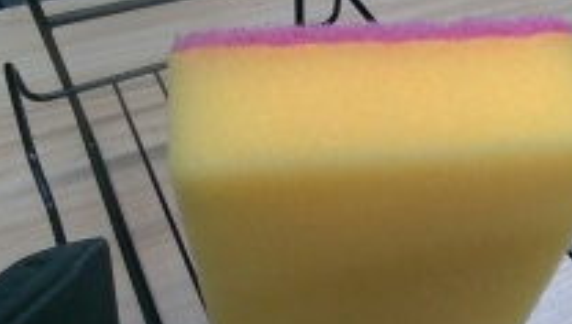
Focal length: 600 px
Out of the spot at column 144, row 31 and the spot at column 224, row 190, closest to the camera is the spot at column 224, row 190.
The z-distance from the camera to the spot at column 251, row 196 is 0.086 meters.
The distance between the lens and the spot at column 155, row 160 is 0.279 meters.
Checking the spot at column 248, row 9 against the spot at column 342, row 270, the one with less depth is the spot at column 342, row 270.
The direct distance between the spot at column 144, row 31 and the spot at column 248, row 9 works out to 0.060 meters.
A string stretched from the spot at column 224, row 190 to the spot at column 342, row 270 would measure 0.029 meters.
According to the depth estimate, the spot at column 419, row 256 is 0.102 meters from the camera.
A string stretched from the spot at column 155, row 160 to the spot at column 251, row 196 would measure 0.200 meters.
